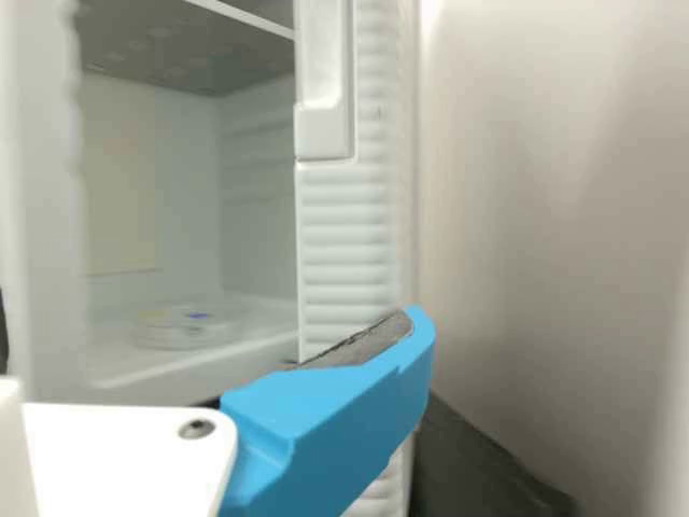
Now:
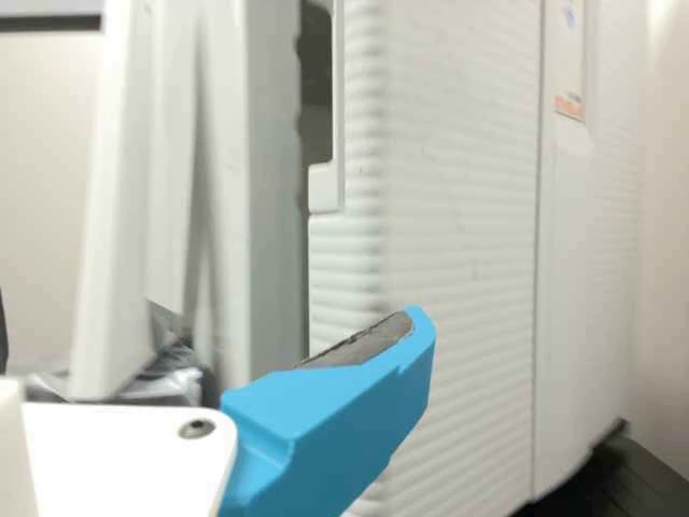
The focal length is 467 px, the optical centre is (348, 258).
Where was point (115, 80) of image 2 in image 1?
out of view
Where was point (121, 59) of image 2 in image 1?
out of view
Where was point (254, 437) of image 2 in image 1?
on the gripper
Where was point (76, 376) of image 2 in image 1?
out of view
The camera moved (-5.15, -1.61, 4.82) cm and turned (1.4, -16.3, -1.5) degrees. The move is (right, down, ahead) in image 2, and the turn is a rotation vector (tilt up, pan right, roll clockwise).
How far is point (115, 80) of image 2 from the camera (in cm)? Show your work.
Match in image 1: out of view, so can't triangulate
Depth by eye: about 27.2 cm
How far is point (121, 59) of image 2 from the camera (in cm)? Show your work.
Match in image 1: out of view, so can't triangulate
Depth by eye: about 27.5 cm
